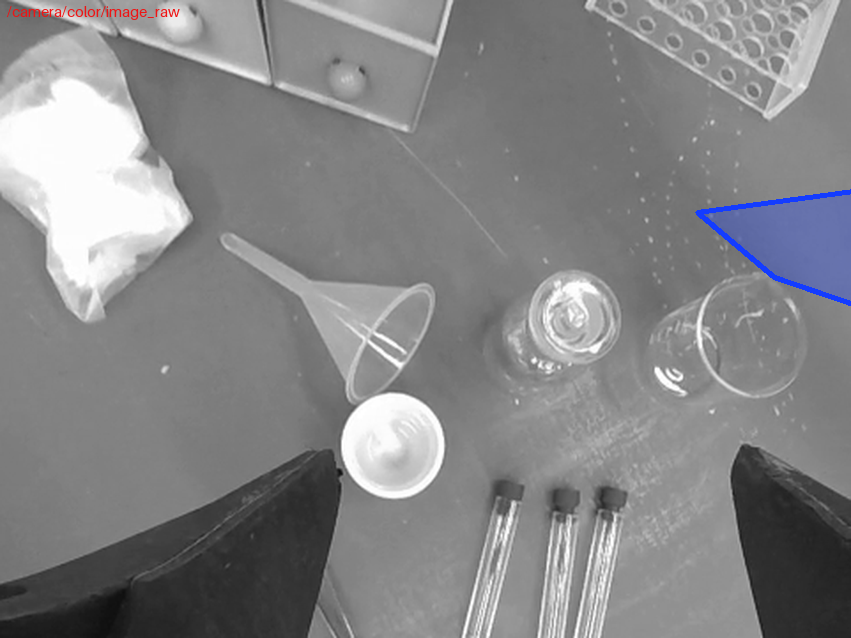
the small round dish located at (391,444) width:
4.5cm
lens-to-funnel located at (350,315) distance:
29.7cm
